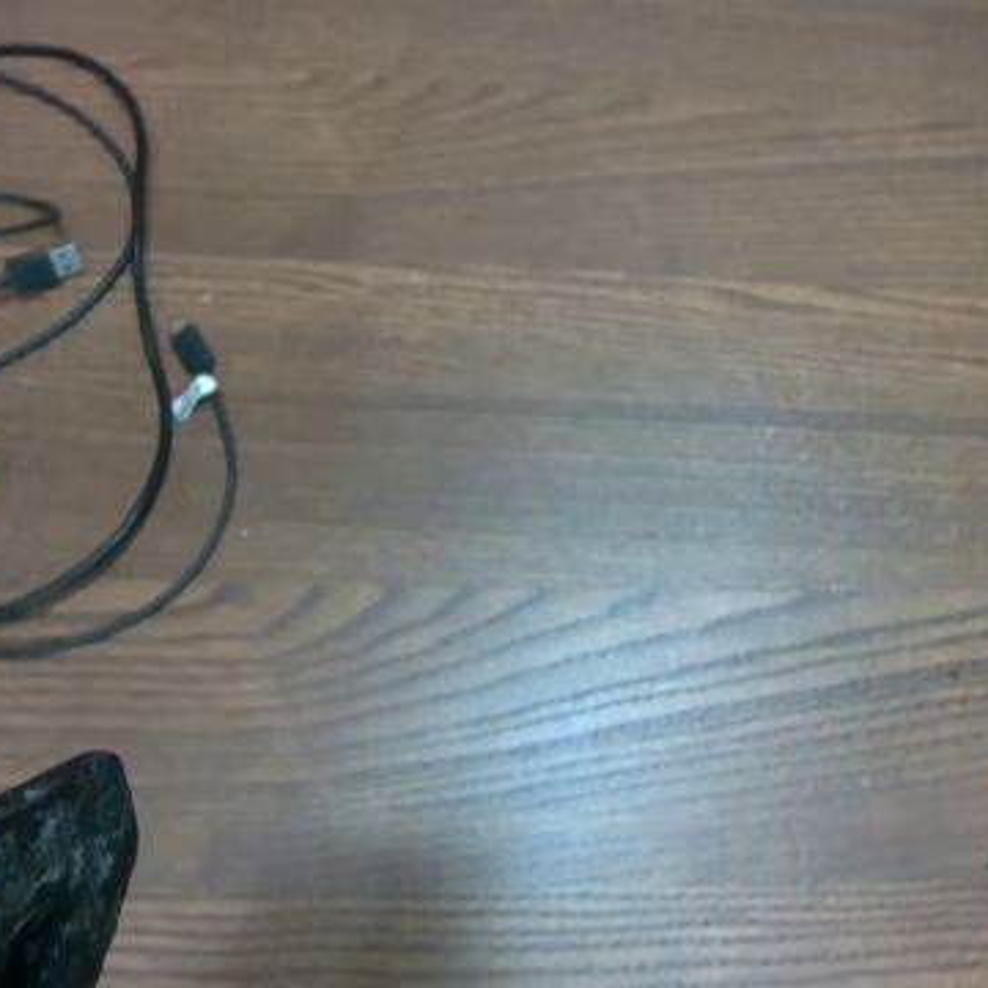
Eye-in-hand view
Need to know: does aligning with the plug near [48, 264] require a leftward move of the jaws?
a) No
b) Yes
b)
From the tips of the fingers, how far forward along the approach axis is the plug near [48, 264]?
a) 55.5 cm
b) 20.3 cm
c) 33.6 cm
c)
